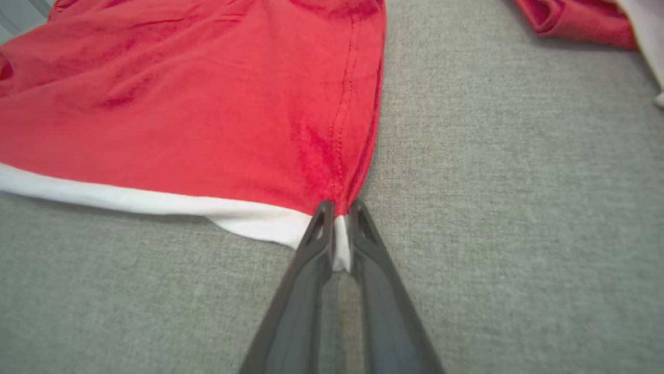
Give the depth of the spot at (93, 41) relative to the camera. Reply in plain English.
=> In camera coordinates, the spot at (93, 41) has a depth of 16.6 cm.
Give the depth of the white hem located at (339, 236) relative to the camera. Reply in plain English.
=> In camera coordinates, the white hem located at (339, 236) has a depth of 8.6 cm.
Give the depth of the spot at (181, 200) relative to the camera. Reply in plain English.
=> In camera coordinates, the spot at (181, 200) has a depth of 10.5 cm.
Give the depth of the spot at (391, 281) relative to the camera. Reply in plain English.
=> In camera coordinates, the spot at (391, 281) has a depth of 6.4 cm.
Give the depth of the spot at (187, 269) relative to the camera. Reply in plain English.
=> In camera coordinates, the spot at (187, 269) has a depth of 9.6 cm.
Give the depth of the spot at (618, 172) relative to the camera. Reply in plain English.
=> In camera coordinates, the spot at (618, 172) has a depth of 7.8 cm.
